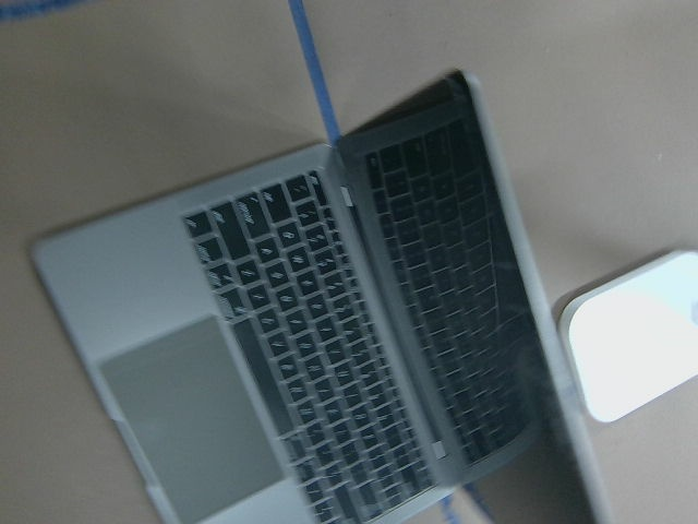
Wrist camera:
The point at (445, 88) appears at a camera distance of 19.2 cm.
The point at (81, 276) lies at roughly 33.4 cm from the camera.
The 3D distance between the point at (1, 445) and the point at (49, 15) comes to 27.9 cm.
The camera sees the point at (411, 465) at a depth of 42.2 cm.
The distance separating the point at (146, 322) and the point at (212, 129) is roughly 14.1 cm.
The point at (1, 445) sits 33.0 cm from the camera.
